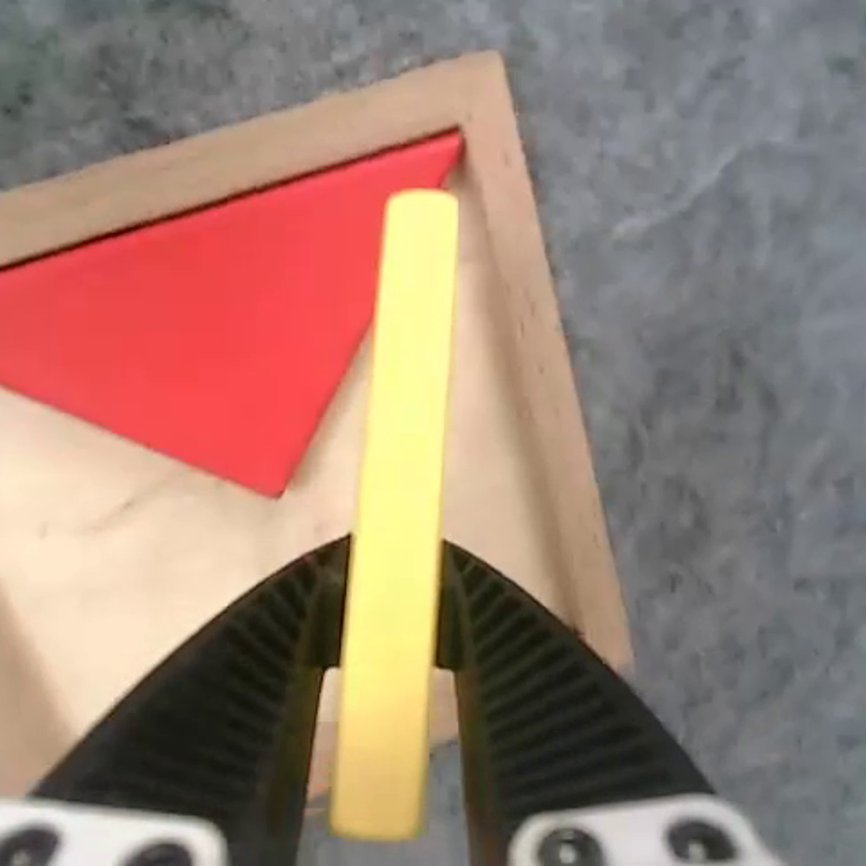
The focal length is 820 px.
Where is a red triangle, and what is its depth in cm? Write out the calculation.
Pixel: (177, 343)
Endpoints: (159, 223), (238, 481)
Span in the image = √((238 − 159)² + (481 − 223)²) = 270 px
True span ≈ 4.8 cm
Distance from the camera = focal length × true span ÷ span in the image = 820 × 4.8 ÷ 270 = 14.6 cm
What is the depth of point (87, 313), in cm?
14.0
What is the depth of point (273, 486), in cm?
15.4
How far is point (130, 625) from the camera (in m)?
0.160
